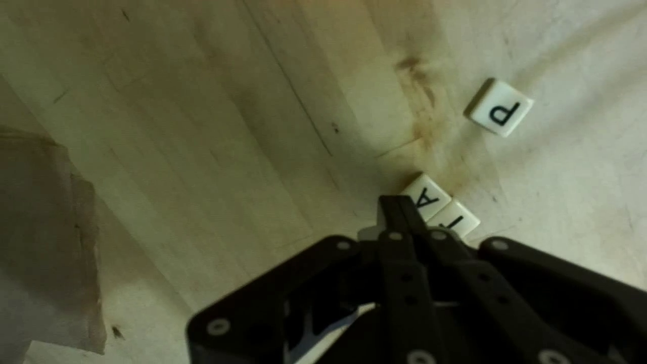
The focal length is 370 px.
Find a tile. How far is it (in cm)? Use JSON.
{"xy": [499, 110], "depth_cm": 15.5}
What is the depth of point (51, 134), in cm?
18.4
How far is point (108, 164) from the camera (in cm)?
18.8
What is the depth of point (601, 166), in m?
0.164
